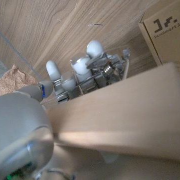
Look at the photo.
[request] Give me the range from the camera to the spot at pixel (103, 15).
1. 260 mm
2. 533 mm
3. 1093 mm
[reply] 1. 260 mm
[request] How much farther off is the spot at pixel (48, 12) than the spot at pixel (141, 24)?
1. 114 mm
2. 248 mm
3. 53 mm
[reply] 1. 114 mm
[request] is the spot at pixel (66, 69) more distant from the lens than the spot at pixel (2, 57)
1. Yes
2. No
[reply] 2. No
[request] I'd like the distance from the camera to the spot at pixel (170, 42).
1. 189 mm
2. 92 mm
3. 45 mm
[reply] 1. 189 mm
